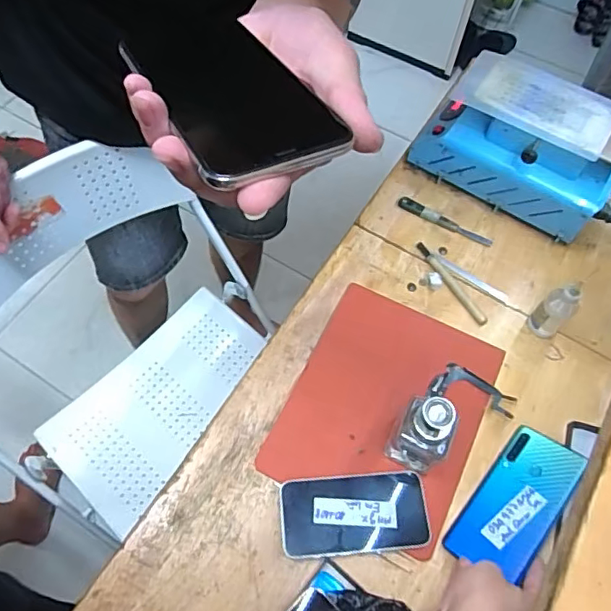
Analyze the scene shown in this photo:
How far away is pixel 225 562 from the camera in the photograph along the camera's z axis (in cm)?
55.1

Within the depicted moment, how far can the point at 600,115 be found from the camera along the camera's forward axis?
632 mm

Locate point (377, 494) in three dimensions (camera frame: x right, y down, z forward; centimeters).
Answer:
(7.2, 18.9, 56.2)

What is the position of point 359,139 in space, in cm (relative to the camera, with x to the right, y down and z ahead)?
(2.4, -7.4, 24.4)

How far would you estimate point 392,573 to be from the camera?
54.8cm

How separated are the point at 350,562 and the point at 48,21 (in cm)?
60.7

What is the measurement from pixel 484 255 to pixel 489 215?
62 millimetres

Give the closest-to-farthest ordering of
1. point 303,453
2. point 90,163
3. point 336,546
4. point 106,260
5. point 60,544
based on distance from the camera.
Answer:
point 336,546 < point 303,453 < point 90,163 < point 106,260 < point 60,544

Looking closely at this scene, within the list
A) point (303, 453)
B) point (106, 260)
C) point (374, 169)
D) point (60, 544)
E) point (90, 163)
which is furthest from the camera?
point (374, 169)

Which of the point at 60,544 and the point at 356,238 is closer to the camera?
the point at 356,238

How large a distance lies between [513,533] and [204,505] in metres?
0.304

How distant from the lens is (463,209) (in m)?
0.734

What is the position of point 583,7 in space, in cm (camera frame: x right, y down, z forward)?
(89.0, -95.3, 172.5)

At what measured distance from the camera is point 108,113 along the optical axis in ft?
2.036

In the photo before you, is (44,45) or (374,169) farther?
(374,169)

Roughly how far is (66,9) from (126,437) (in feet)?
2.062

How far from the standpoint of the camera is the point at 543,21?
1838 millimetres

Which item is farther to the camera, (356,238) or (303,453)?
(356,238)

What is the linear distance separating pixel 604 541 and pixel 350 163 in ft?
4.878

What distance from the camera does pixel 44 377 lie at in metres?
1.333

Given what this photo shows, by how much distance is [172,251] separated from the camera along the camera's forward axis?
917mm

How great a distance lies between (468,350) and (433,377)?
5.4cm

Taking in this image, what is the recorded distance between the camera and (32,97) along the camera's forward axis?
2.075 feet
